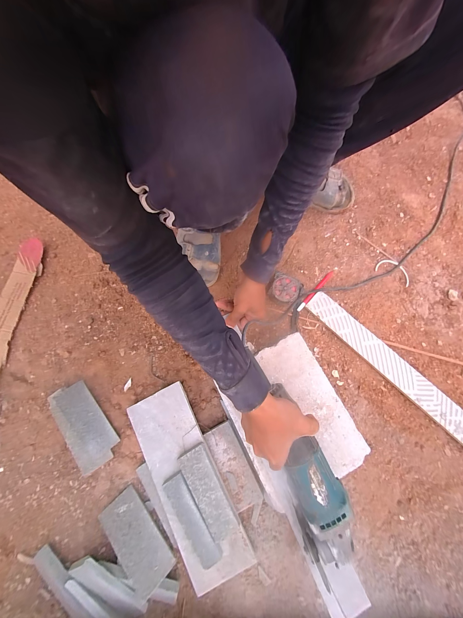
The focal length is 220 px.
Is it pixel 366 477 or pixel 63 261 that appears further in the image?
pixel 63 261

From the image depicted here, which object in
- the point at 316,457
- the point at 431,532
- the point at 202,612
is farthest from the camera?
the point at 431,532

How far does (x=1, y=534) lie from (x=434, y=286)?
3.598 ft

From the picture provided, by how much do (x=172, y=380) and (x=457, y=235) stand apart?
2.731ft

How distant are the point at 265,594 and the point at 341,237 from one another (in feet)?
2.461

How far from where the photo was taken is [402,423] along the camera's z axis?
1.575ft

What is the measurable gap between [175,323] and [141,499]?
414 mm

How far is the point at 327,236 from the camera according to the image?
1.901ft

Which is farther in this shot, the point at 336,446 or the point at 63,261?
the point at 63,261

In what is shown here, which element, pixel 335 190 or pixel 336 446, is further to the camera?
pixel 335 190

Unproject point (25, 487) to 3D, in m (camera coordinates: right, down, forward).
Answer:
(-0.420, 0.364, 0.452)

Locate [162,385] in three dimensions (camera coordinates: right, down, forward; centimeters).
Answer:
(-15.0, 16.6, 48.1)

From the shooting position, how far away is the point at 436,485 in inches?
17.88

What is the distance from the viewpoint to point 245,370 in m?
0.276

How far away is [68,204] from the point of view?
6.94 inches

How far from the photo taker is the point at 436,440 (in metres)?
0.474

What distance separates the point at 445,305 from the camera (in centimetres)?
54.9

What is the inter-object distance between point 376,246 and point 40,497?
946mm

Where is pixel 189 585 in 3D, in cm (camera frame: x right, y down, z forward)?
(-7.6, 50.3, 40.3)

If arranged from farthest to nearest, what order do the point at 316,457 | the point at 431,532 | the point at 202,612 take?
the point at 431,532
the point at 202,612
the point at 316,457

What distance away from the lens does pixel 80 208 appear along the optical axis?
0.593 ft

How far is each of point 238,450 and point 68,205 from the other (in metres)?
0.467

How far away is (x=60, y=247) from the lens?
1.827 ft
